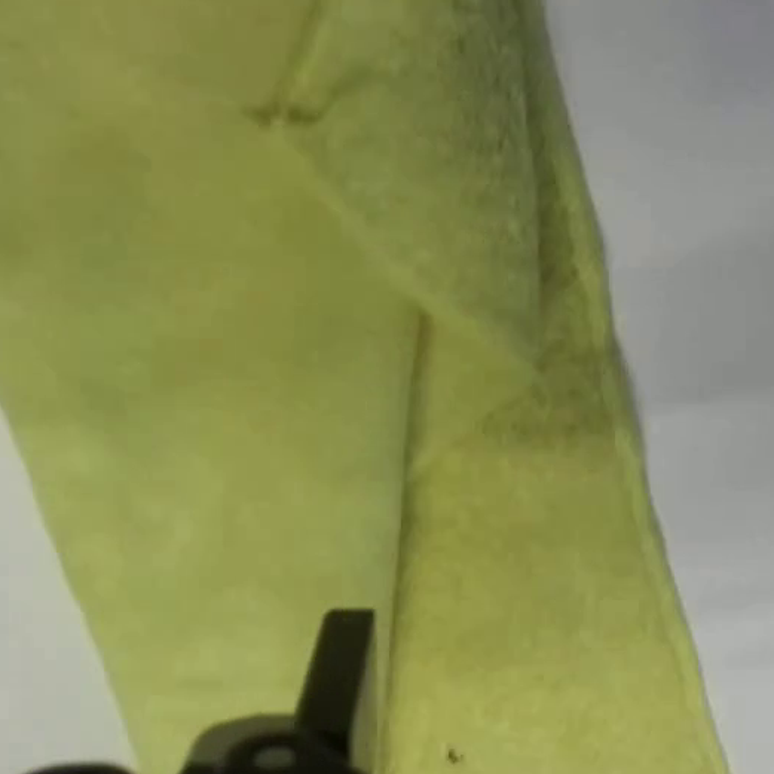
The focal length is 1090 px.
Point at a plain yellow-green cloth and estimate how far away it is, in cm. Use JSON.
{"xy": [239, 161], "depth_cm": 23.1}
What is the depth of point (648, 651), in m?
0.309
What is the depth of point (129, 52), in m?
0.219
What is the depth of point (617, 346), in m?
0.256
